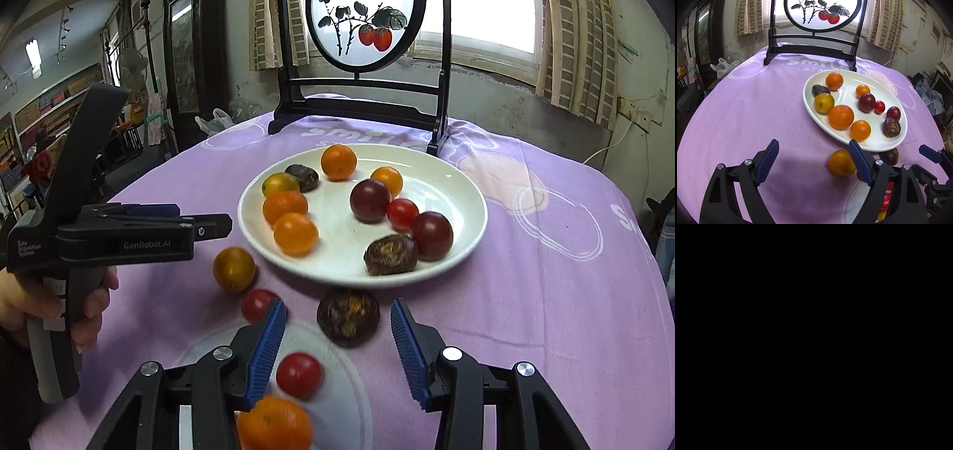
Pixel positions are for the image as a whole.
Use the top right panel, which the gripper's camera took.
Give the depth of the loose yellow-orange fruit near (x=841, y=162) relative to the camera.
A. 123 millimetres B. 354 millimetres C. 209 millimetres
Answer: A.
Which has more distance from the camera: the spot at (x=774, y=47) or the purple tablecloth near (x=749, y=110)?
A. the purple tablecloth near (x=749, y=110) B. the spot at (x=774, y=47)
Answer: B.
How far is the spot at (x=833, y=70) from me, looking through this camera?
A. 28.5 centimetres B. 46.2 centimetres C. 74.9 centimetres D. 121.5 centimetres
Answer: A.
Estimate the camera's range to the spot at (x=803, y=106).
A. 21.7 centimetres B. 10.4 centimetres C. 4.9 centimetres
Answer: A.
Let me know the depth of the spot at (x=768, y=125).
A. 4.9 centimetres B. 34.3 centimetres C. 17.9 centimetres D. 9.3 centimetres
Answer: C.
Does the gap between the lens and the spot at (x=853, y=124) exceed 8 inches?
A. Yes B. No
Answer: B.
